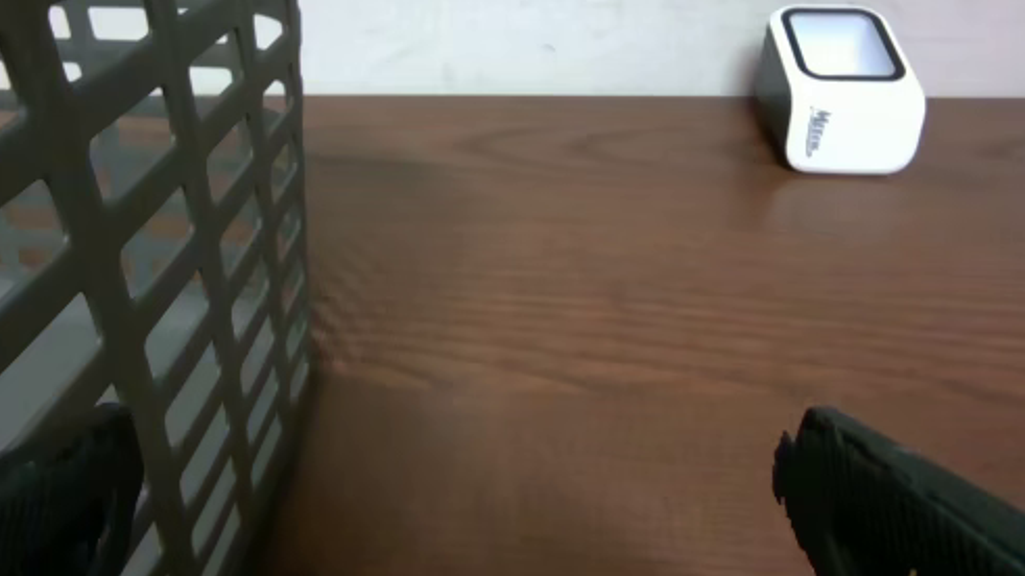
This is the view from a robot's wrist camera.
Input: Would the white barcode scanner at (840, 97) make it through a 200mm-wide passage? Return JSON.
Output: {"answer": true}
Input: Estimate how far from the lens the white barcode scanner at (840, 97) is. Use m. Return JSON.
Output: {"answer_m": 0.449}
